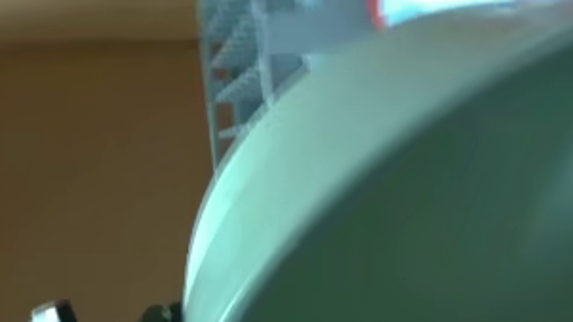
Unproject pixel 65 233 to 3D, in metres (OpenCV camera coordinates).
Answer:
(-0.416, 0.138, 1.127)

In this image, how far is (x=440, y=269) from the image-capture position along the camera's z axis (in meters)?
0.138

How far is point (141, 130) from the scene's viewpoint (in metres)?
1.178

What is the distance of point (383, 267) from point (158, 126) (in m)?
1.088

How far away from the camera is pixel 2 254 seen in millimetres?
1101

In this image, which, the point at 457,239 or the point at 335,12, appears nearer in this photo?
the point at 457,239

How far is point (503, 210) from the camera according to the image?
13.6 cm

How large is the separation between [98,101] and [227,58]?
0.399 metres

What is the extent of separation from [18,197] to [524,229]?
1.127 m

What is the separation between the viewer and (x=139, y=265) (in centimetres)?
114.7

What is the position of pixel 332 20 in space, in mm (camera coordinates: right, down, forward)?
(35, -112, 496)

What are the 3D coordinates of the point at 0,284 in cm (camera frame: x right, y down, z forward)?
(-52.7, 23.2, 109.4)

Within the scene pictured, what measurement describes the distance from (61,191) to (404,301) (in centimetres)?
109.4

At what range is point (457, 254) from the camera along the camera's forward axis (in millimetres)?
138

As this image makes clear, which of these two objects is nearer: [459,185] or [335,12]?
[459,185]

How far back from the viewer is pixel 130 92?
1181 millimetres

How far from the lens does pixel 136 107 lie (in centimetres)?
118.0

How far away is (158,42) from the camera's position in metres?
1.201

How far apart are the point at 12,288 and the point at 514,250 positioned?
1128 millimetres

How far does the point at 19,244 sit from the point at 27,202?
0.079m
